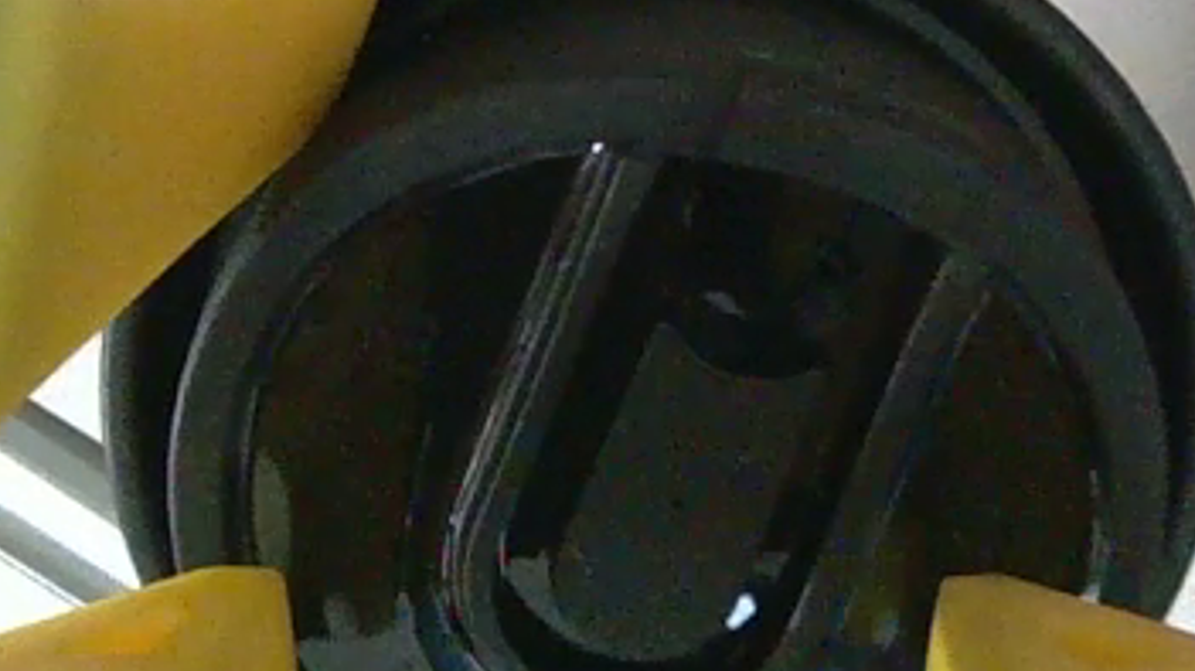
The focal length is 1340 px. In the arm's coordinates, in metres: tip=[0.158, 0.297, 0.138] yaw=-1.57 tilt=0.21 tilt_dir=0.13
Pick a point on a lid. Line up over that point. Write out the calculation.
Lid: pixel (668, 396)
Where the gripper would land: (611, 633)
Error right in the picture ≈ 0.004 m
Error up in the picture ≈ 0.019 m
Picture right, in the arm's axes = (cos(yaw), sin(yaw)) = (cos(-1.57), sin(-1.57)) = (0.001, -1.000)
Picture up, in the arm's axes = (-sin(yaw), cos(yaw)) = (1.000, 0.001)
Move = error right × picture right + error up × picture up = 0.004 × (0.001, -1.000) + 0.019 × (1.000, 0.001) = (0.019, -0.004) m
New position = tip + move = (0.158, 0.297) + (0.019, -0.004) = (0.177, 0.293) m
Distance to move = √(0.019² + (-0.004)²) = 0.019 m
Lined up already (within 0.02 m)? 0.019 < 0.02, so yes
